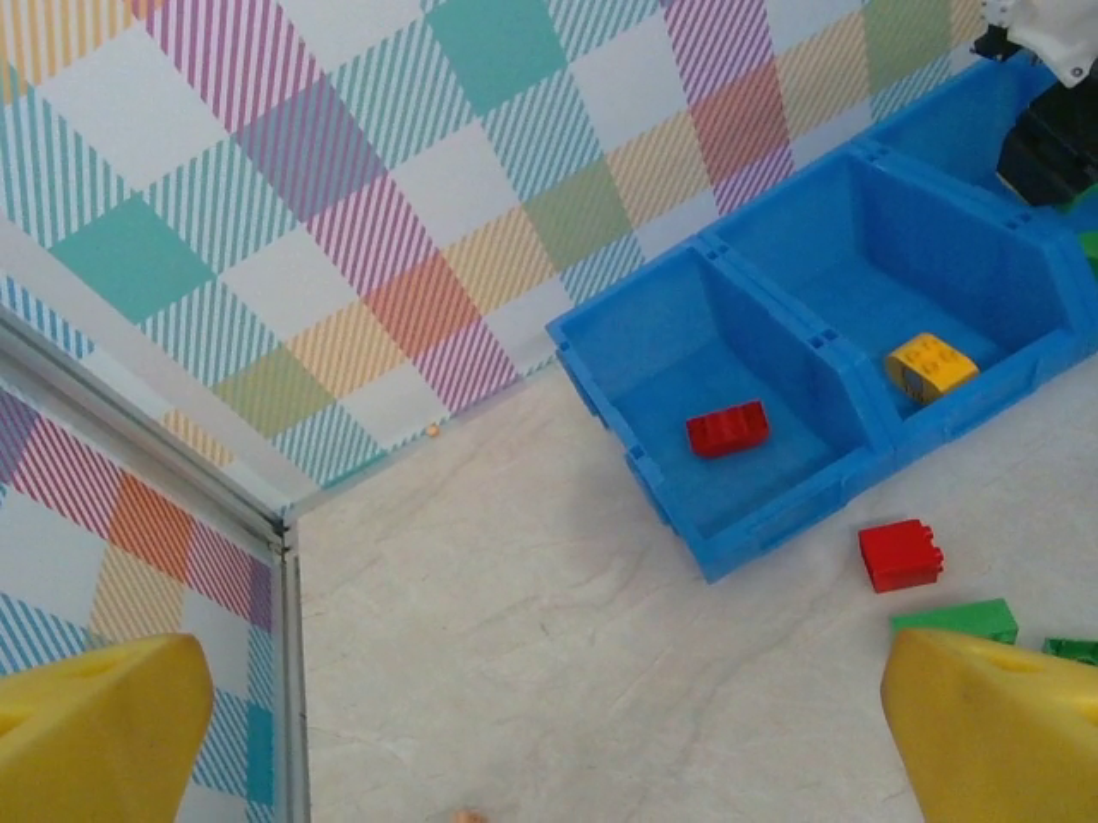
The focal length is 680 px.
Prompt: As a diptych made by cutting this image in two, which panel omits the yellow brick near (923, 367), left or right? Return JSON.
Response: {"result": "left"}

Prompt: Does the yellow brick near (923, 367) come after or before the image centre in a left-to-right scan? Return JSON.
Response: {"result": "after"}

